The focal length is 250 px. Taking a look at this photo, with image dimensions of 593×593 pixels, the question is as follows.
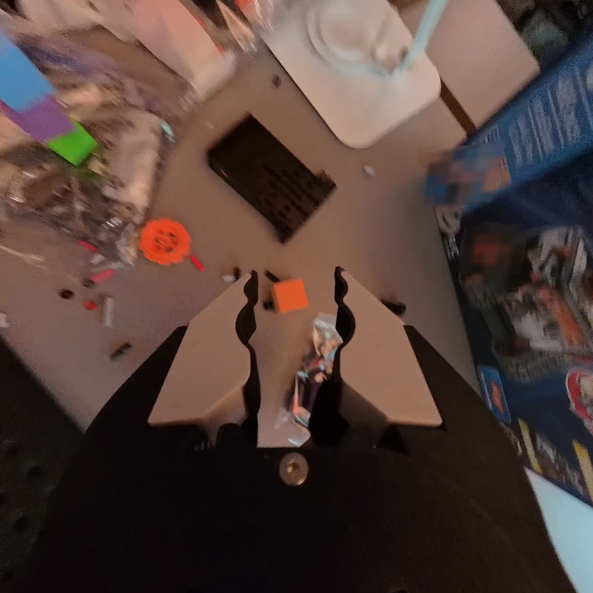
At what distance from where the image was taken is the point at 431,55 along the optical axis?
1.013 ft

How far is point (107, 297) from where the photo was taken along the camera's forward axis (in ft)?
0.68

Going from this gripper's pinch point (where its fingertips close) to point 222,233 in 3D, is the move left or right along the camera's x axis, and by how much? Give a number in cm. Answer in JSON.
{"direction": "left", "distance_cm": 7.0}

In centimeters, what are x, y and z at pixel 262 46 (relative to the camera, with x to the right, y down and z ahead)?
(-3.5, -25.3, 25.2)

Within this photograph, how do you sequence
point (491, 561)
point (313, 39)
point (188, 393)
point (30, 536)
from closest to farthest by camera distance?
point (491, 561)
point (188, 393)
point (30, 536)
point (313, 39)

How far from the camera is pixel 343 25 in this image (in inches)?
10.74

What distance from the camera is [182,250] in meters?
0.22

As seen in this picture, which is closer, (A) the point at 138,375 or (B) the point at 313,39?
(A) the point at 138,375

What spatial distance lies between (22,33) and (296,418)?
15.59 inches

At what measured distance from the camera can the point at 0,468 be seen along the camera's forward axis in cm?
16.9

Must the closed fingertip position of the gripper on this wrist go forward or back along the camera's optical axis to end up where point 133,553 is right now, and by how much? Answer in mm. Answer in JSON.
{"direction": "back", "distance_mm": 113}

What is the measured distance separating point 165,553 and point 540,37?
2360 millimetres

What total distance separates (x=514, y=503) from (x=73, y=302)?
0.909 ft

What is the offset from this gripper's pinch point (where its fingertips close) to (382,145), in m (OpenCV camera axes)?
(0.097, -0.157, 0.129)

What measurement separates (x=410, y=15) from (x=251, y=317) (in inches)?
17.40

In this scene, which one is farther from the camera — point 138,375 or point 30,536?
point 30,536

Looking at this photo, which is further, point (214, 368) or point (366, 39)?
point (366, 39)

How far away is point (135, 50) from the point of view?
0.24 m

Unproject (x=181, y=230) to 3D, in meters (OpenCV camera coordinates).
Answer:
(-0.101, -0.058, 0.219)

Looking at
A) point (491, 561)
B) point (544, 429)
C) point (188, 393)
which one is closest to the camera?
point (491, 561)

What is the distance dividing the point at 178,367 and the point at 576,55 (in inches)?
10.67

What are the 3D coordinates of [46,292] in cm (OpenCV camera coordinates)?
(-20.2, -0.3, 20.1)

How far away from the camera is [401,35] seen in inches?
11.68

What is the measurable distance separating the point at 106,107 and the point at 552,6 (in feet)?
4.63

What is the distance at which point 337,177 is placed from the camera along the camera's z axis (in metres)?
0.27

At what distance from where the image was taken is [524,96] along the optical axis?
0.584 ft

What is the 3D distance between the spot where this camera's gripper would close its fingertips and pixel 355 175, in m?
0.18
